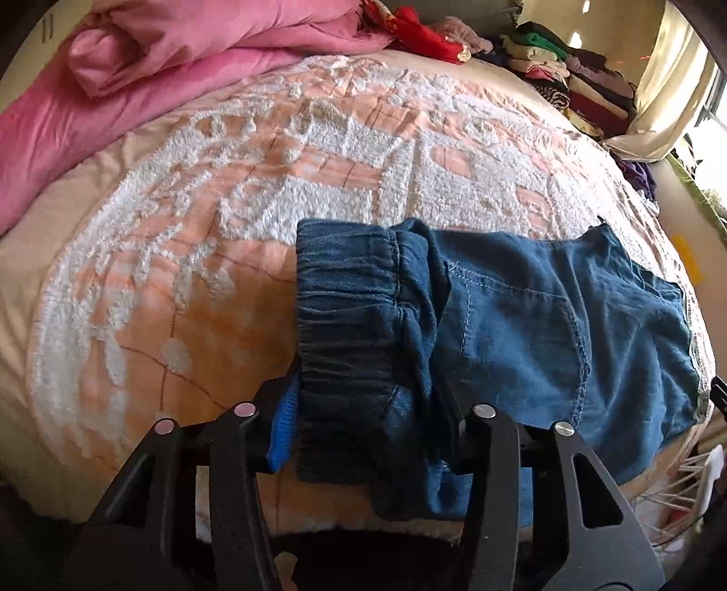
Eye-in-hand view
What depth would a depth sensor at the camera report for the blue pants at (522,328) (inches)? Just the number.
5.4
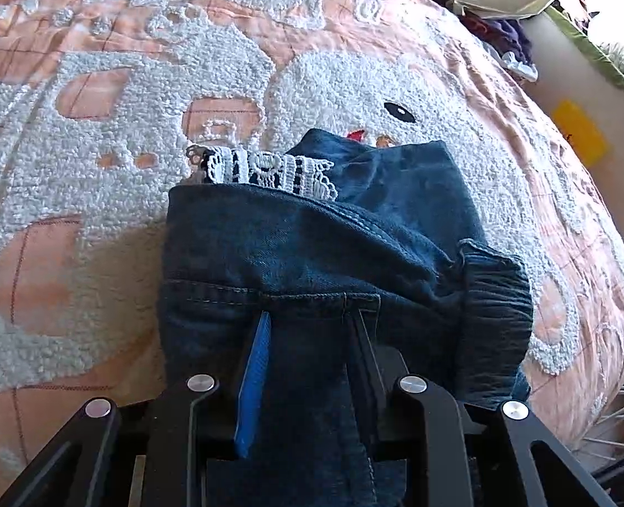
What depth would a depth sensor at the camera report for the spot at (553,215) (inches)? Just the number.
11.6
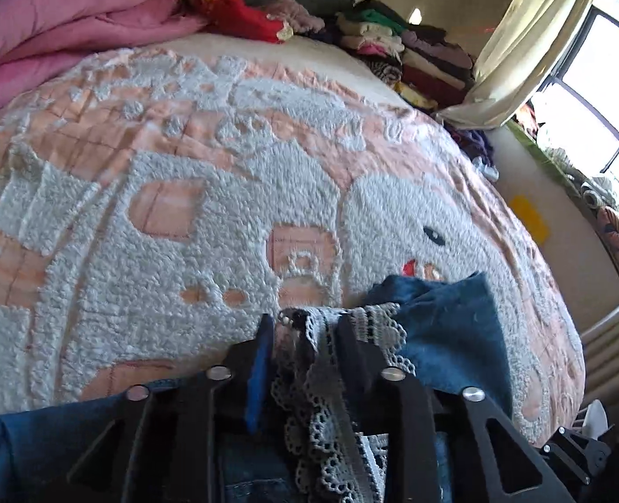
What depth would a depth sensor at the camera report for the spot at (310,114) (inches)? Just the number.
12.3
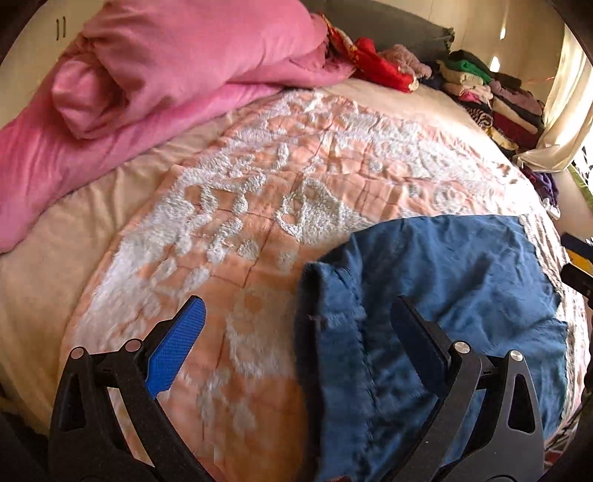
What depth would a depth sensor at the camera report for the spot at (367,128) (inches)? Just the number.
14.4
